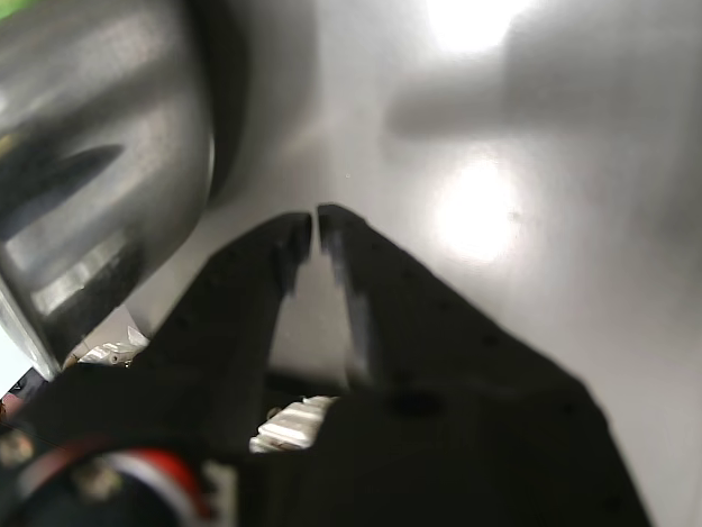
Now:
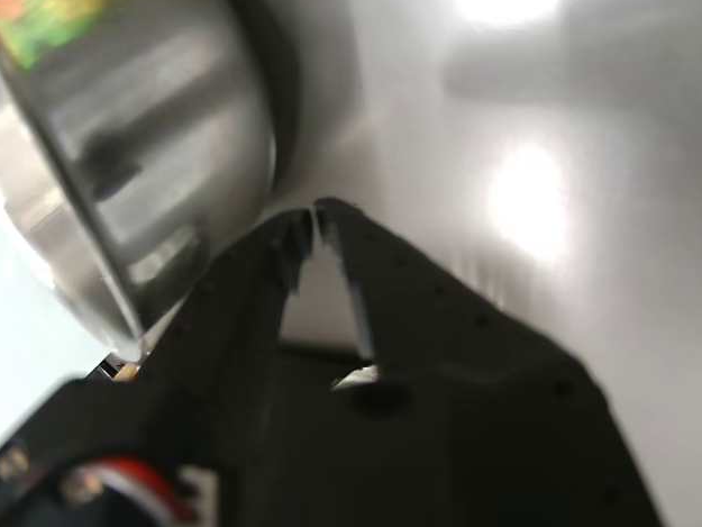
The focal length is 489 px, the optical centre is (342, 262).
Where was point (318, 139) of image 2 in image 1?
[265, 143]
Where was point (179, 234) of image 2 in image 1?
[111, 240]
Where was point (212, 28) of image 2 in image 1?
[164, 13]
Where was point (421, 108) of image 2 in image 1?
[383, 116]
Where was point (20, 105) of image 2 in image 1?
out of view
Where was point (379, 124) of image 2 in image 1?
[333, 130]
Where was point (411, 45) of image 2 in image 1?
[379, 46]
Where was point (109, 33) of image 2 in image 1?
[53, 10]
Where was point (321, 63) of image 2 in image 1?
[277, 60]
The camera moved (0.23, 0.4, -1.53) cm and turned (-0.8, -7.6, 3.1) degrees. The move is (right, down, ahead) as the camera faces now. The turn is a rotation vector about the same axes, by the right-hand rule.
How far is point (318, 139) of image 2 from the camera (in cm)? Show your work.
Match in image 1: (265, 143)
Lens distortion: small
Without the rotation = (265, 143) rotated by (0.8, 7.6, -3.1) degrees = (324, 140)
Parallax in x = 324 − 318 = 6 px, too small to triangulate
Depth by eye ≈ 19.3 cm
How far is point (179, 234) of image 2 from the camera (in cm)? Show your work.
Match in image 1: (111, 240)
Lens distortion: too large to triangulate
Depth by eye ≈ 15.7 cm
